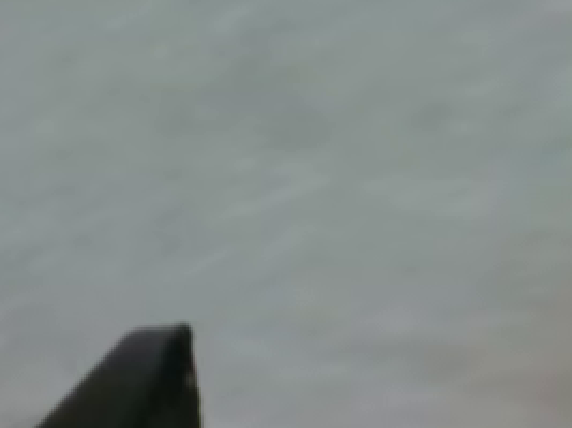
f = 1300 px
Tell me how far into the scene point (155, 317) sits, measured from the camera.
369 millimeters
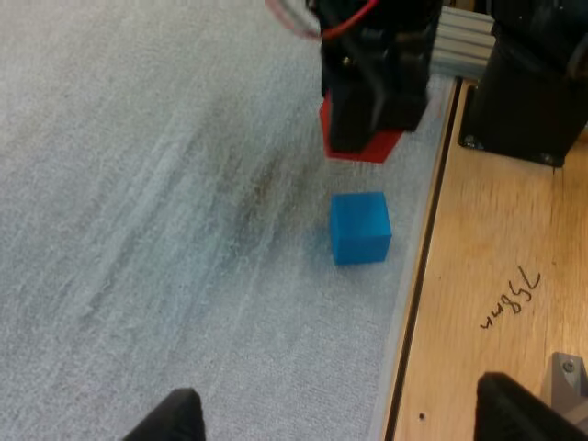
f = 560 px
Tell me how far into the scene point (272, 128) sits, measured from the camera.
511 millimeters
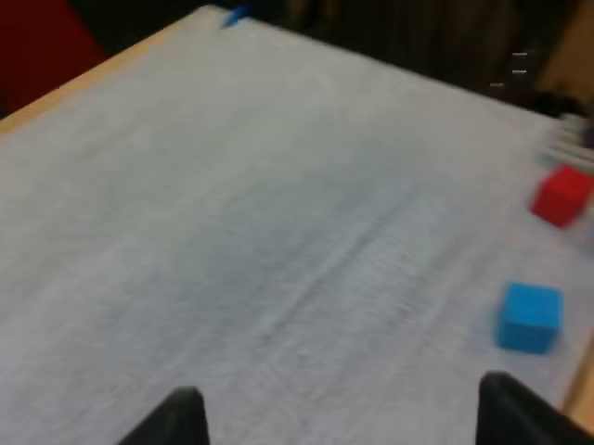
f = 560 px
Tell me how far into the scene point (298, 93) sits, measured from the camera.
631 millimeters
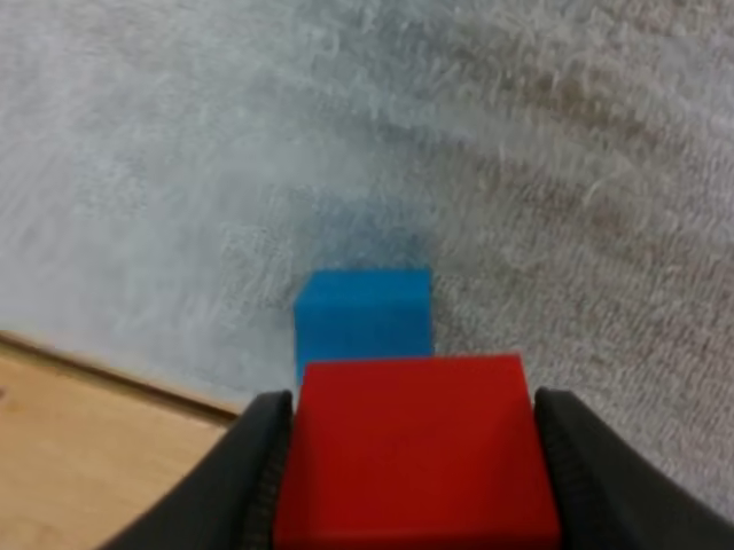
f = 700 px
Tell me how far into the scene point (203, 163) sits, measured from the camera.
232 millimeters
